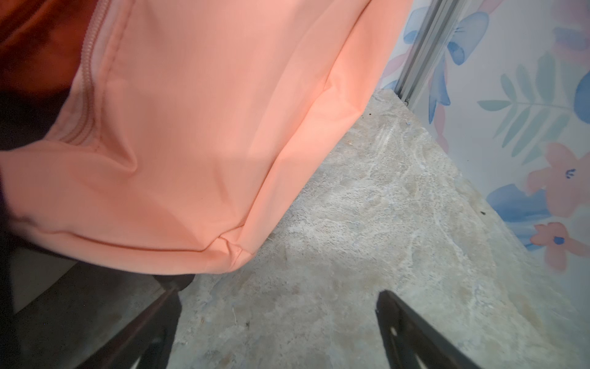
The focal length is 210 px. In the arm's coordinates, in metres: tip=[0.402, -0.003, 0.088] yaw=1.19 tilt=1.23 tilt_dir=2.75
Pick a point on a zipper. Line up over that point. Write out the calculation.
Zipper: pixel (78, 133)
Where the gripper would land: (278, 337)
Error right in the image ≈ -0.102 m
Error up in the image ≈ 0.056 m
Image right, in the arm's axes = (cos(yaw), sin(yaw)) = (cos(1.19), sin(1.19)) = (0.372, 0.928)
Image up, in the arm's axes = (-sin(yaw), cos(yaw)) = (-0.928, 0.372)
Move = error right × image right + error up × image up = -0.102 × (0.372, 0.928) + 0.056 × (-0.928, 0.372) = (-0.090, -0.074) m
New position = tip + move = (0.402, -0.003) + (-0.090, -0.074) = (0.312, -0.077) m
Length of the move = √((-0.090)² + (-0.074)²) = 0.117 m
Lined up before the move (within 0.02 m)? 0.117 ≥ 0.02, so no
